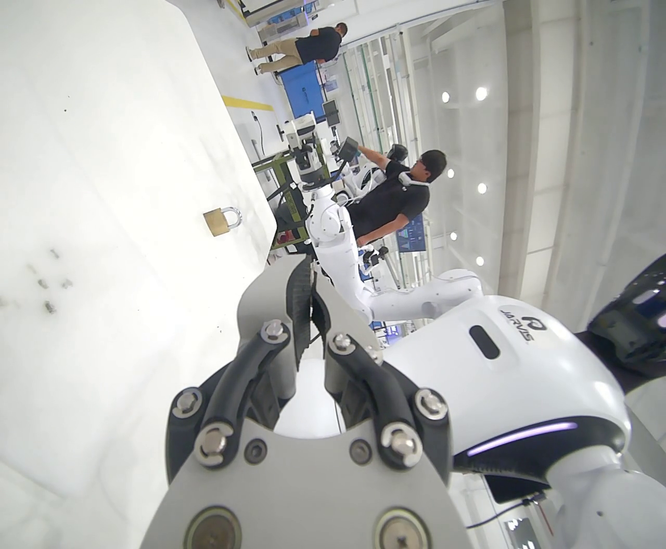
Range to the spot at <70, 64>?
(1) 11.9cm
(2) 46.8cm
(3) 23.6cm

3

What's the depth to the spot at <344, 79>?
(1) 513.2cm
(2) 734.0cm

1

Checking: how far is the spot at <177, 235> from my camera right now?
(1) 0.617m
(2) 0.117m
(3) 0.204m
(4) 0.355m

4

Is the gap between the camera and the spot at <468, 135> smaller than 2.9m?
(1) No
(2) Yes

1

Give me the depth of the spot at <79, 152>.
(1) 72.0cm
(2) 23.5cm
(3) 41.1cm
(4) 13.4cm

2

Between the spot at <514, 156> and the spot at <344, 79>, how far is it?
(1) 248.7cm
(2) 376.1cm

2

